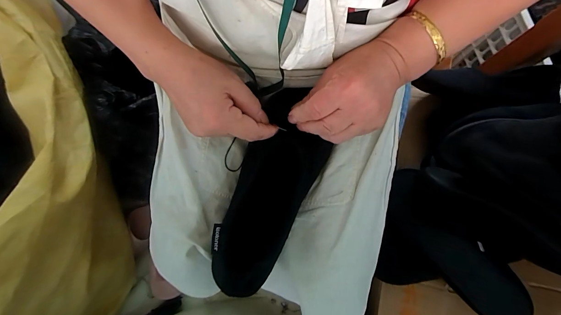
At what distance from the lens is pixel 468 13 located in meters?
0.26

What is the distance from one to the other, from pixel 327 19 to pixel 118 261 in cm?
69.1

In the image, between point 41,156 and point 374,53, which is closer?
point 374,53

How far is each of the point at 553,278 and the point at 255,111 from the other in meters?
0.57

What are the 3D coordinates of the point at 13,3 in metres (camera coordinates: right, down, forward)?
(-0.514, -0.297, 0.538)

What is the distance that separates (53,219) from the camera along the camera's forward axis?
425 mm

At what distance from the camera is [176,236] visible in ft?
1.06

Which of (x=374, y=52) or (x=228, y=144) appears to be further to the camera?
(x=228, y=144)

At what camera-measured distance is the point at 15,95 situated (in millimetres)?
472

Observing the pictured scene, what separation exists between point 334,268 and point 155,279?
1.779 ft

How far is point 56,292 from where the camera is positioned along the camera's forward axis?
1.586 ft

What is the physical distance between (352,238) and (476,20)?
0.821 ft

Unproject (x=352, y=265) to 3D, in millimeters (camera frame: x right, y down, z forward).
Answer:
(83, 126, 324)

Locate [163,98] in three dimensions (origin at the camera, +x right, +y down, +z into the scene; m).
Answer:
(-0.158, -0.080, 0.378)

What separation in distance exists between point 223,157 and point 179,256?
126mm

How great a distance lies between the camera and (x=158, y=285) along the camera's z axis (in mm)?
687

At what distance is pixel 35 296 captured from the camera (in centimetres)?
43.9

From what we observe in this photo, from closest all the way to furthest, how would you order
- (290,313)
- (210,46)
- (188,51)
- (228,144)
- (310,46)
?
(310,46) → (188,51) → (210,46) → (228,144) → (290,313)

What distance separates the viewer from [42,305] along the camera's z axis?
463 millimetres

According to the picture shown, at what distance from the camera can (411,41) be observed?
10.52 inches

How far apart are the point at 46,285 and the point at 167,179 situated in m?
0.31

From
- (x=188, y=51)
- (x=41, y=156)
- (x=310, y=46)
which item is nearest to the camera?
(x=310, y=46)

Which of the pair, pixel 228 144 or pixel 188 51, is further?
pixel 228 144
